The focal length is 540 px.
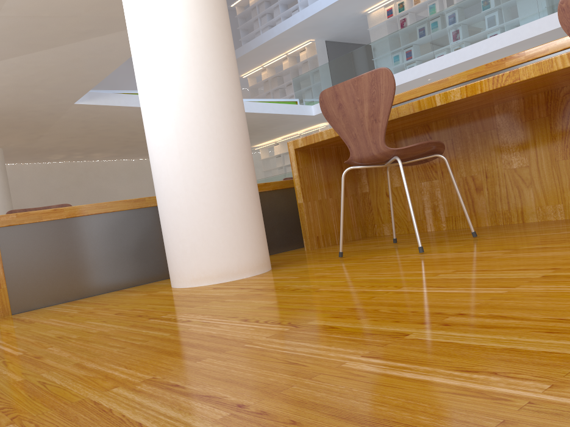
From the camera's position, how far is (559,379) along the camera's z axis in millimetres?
608

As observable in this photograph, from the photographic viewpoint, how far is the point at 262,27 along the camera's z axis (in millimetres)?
14491

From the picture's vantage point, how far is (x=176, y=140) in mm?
2088

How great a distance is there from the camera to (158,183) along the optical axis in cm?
217

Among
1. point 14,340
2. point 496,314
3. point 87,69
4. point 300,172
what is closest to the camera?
point 496,314

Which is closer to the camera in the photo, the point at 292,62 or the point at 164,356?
the point at 164,356

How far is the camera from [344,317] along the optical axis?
3.66 feet

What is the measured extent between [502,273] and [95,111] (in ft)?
30.3

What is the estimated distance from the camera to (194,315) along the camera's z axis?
1.44 metres

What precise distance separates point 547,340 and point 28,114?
950 cm

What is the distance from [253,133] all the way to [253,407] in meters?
12.4

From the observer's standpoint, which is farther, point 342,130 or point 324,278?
point 342,130

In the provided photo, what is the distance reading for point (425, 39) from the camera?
9.51m

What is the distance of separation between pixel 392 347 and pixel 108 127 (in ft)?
35.0

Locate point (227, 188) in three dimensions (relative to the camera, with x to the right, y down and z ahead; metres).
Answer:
(-0.22, -0.10, 2.11)

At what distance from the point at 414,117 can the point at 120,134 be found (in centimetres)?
986

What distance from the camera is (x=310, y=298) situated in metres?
1.41

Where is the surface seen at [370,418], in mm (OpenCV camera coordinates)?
(93, 223, 586)

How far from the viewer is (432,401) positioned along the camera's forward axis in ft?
1.99

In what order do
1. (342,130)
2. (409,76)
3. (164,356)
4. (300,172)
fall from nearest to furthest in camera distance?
1. (164,356)
2. (342,130)
3. (300,172)
4. (409,76)

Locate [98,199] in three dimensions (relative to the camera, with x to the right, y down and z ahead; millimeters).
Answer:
(-4686, -352, 13519)

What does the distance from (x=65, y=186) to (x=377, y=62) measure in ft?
25.9

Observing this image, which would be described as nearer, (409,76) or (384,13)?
(409,76)
